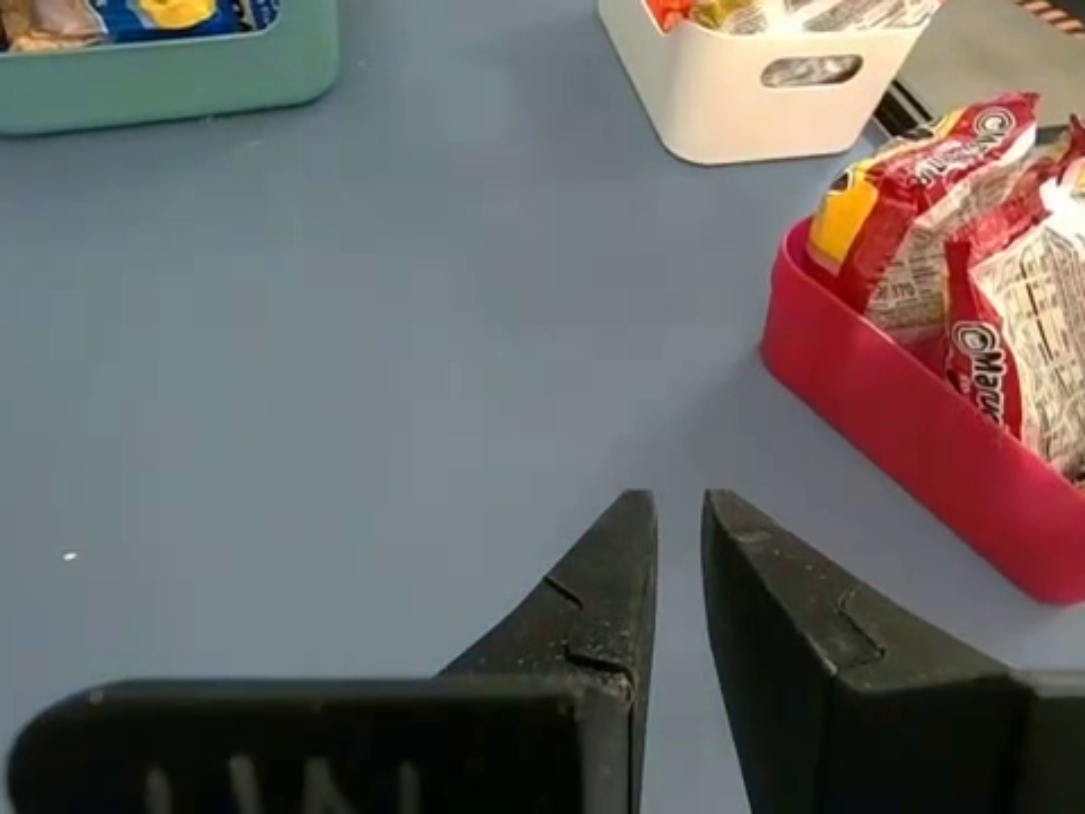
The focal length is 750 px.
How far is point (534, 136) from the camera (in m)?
0.420
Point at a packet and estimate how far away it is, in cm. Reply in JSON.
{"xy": [1043, 328], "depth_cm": 25.8}
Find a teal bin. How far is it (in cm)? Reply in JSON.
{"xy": [102, 87], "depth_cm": 34.8}
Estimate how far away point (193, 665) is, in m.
0.244
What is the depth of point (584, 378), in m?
0.331
